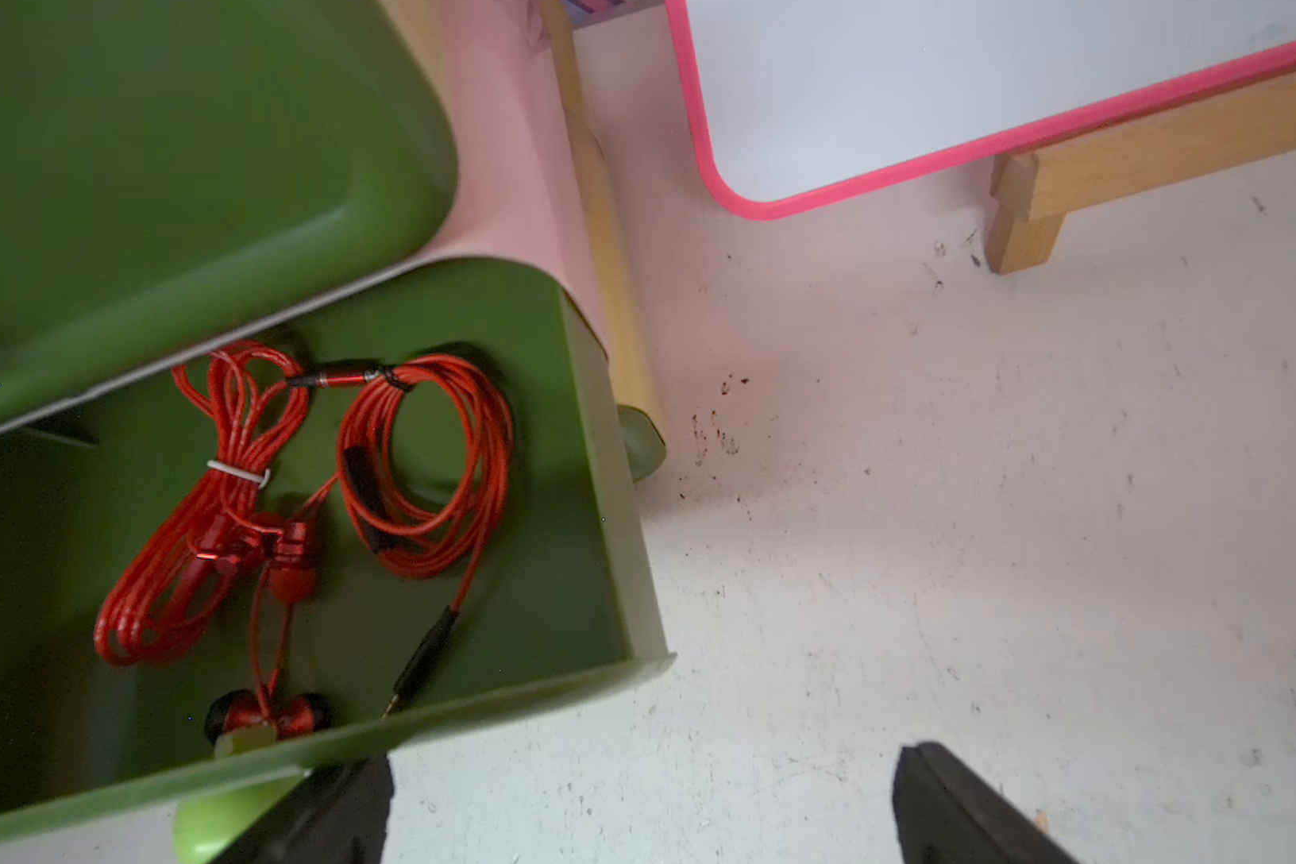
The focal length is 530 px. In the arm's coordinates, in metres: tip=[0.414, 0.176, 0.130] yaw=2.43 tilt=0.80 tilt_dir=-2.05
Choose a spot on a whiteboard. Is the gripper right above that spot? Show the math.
Whiteboard: at (844, 96)
Going straight down, the gripper lands at: (727, 711)
Error right in the image ~ 0.053 m
Error up in the image ~ 0.176 m
Image right, in the arm's axes = (cos(yaw), sin(yaw)) = (cos(2.43), sin(2.43)) = (-0.757, 0.653)
Image up, in the arm's axes = (-sin(yaw), cos(yaw)) = (-0.653, -0.757)
Move = error right * image right + error up * image up = 0.053 * (-0.757, 0.653) + 0.176 * (-0.653, -0.757) = (-0.155, -0.099) m
New position = tip + move = (0.414, 0.176) + (-0.155, -0.099) = (0.259, 0.077) m
Distance to move = sqrt((-0.155)**2 + (-0.099)**2) = 0.184 m
Lined up (within 0.02 m)? 0.184 >= 0.02, so no
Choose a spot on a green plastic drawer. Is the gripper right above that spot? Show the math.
Green plastic drawer: at (55, 738)
Going straight down, the gripper lands at: (727, 711)
Error right in the image ~ -0.193 m
Error up in the image ~ -0.005 m
Image right, in the arm's axes = (cos(yaw), sin(yaw)) = (cos(2.43), sin(2.43)) = (-0.757, 0.653)
Image up, in the arm's axes = (-sin(yaw), cos(yaw)) = (-0.653, -0.757)
Move = error right * image right + error up * image up = -0.193 * (-0.757, 0.653) + (-0.005) * (-0.653, -0.757) = (0.149, -0.122) m
New position = tip + move = (0.414, 0.176) + (0.149, -0.122) = (0.563, 0.054) m
Distance to move = sqrt(0.149**2 + (-0.122)**2) = 0.193 m
Lined up (within 0.02 m)? 0.193 >= 0.02, so no
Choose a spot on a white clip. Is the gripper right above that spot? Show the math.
White clip: at (229, 469)
Going straight down, the gripper lands at: (727, 711)
Error right in the image ~ -0.143 m
Error up in the image ~ 0.069 m
Image right, in the arm's axes = (cos(yaw), sin(yaw)) = (cos(2.43), sin(2.43)) = (-0.757, 0.653)
Image up, in the arm's axes = (-sin(yaw), cos(yaw)) = (-0.653, -0.757)
Move = error right * image right + error up * image up = -0.143 * (-0.757, 0.653) + 0.069 * (-0.653, -0.757) = (0.063, -0.146) m
New position = tip + move = (0.414, 0.176) + (0.063, -0.146) = (0.477, 0.030) m
Distance to move = sqrt(0.063**2 + (-0.146)**2) = 0.159 m
Lined up (within 0.02 m)? 0.159 >= 0.02, so no
